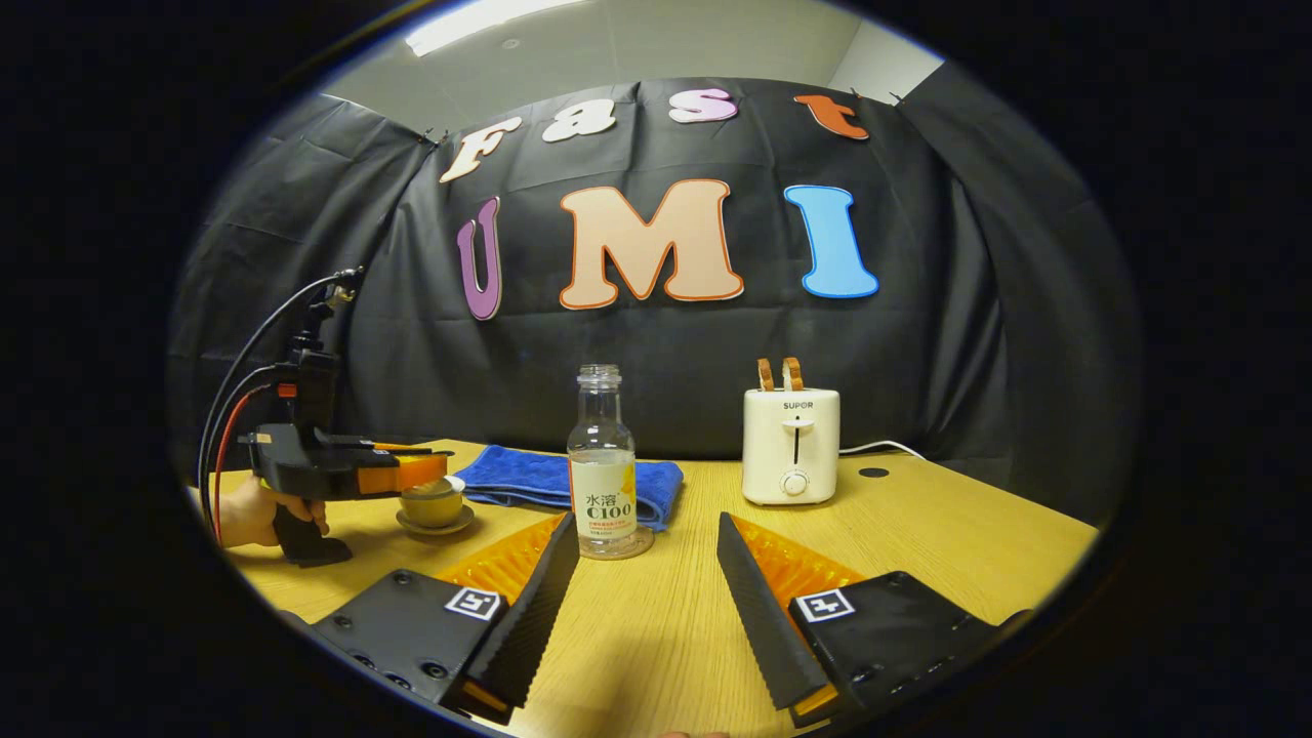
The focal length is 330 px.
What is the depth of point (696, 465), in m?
0.61
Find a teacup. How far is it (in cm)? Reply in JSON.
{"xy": [431, 504], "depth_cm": 24.6}
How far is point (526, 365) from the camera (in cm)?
68.5
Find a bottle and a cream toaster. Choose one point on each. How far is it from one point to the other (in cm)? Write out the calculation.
Bottle: pixel (602, 461), depth ≈ 27.2 cm
Cream toaster: pixel (790, 446), depth ≈ 36.2 cm
Gap in the image plane ≈ 20.8 cm
Depth gap = 36.2 − 27.2 = 9.0 cm
Total distance = √(gap in the image plane² + depth gap²) = √(20.8² + 9.0²) = 22.7 cm
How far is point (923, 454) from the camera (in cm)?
52.1
